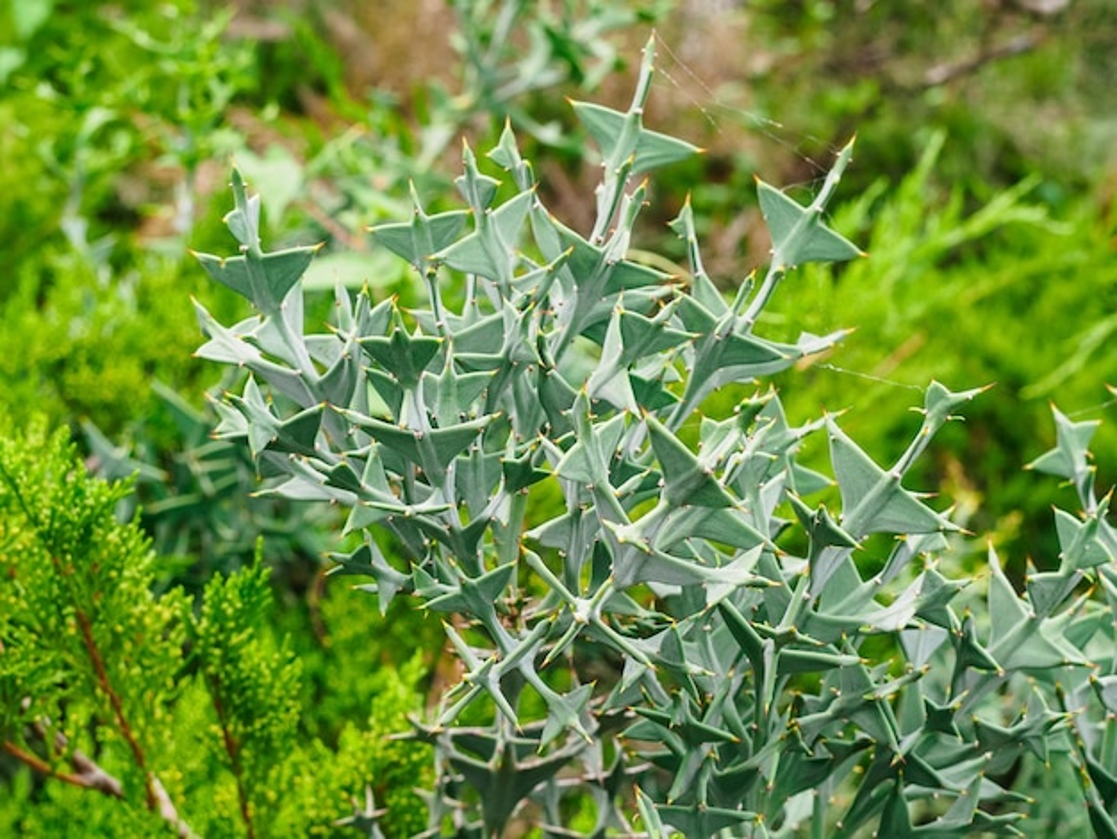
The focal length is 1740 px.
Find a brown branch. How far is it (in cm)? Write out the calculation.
Location: (115, 702)
Opposite edges: (77, 609), (157, 807)
Size in the image = √((157 - 77)² + (807 - 609)²) = 214 px
Physical size ≈ 8.0 cm
Distance from the camera = focal length × physical size / size in the image = 1740 × 8.0 / 214 = 65.0 cm
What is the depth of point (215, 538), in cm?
80.4
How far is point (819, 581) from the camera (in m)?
0.59
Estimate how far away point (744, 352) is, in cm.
58.9
